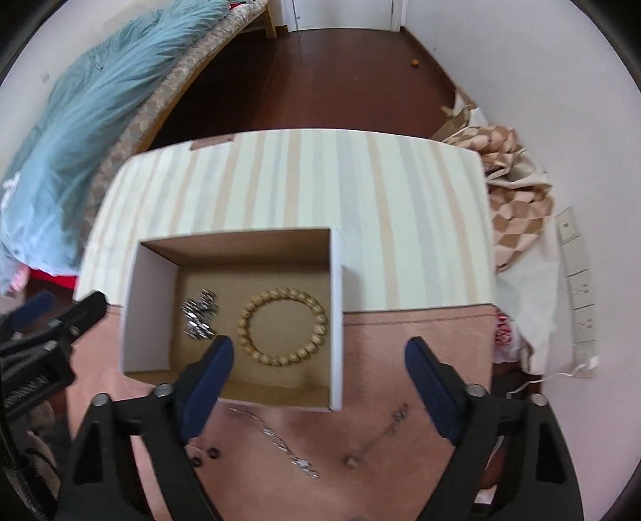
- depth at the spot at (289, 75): 103.3 cm
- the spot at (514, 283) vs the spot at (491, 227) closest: The spot at (491, 227)
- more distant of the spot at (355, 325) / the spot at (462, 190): The spot at (462, 190)
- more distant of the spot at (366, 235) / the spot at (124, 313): The spot at (366, 235)
